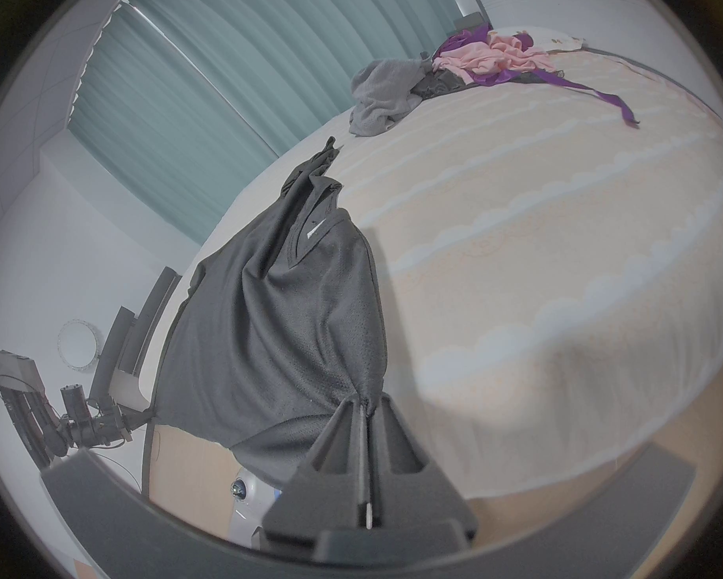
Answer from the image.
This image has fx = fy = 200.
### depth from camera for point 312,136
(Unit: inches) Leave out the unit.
33.2

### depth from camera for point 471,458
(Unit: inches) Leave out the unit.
2.6

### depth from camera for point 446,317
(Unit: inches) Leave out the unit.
4.1

